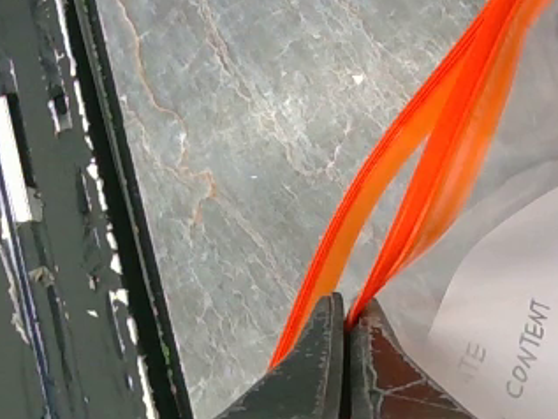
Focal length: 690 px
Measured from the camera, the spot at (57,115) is 38 centimeters away.
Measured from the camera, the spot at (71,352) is 37 centimeters away.
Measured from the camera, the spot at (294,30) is 32 centimeters away.
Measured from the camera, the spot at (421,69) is 29 centimeters away.
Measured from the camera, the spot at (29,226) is 38 centimeters away.
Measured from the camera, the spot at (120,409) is 35 centimeters away.
